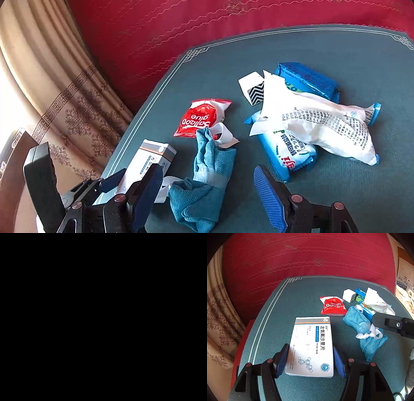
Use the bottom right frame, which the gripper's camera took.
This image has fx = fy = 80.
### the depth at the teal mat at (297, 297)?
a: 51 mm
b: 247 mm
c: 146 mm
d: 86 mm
b

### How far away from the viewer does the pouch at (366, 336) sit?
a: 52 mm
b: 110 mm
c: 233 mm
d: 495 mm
b

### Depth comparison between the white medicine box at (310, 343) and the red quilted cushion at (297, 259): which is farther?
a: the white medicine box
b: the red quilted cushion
b

